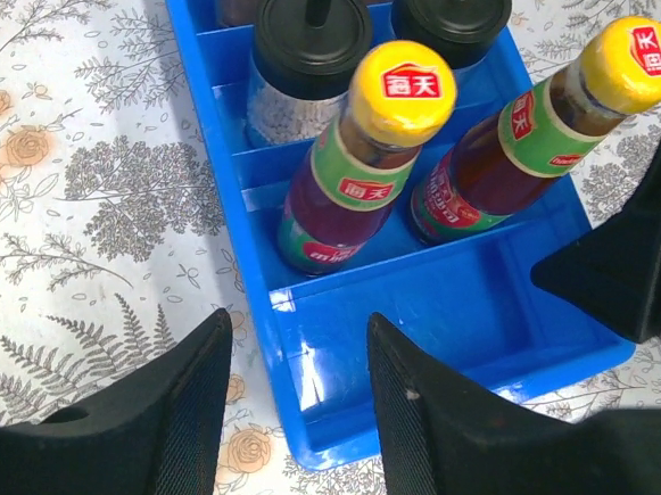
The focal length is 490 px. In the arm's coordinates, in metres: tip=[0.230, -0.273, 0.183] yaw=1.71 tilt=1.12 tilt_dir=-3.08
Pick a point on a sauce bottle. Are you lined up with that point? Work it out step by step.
Sauce bottle: pixel (518, 151)
Spot straight below the gripper: (274, 343)
Error right in the image ≈ 0.106 m
Error up in the image ≈ 0.084 m
Image right, in the arm's axes = (cos(yaw), sin(yaw)) = (cos(1.71), sin(1.71)) = (-0.139, 0.990)
Image up, in the arm's axes = (-sin(yaw), cos(yaw)) = (-0.990, -0.139)
Move = error right · image right + error up · image up = 0.106 · (-0.139, 0.990) + 0.084 · (-0.990, -0.139) = (-0.098, 0.093) m
Target = tip + move = (0.230, -0.273) + (-0.098, 0.093) = (0.132, -0.180) m
Length of the move = √((-0.098)² + 0.093²) = 0.135 m
Lined up (within 0.02 m)? 0.135 ≥ 0.02, so no
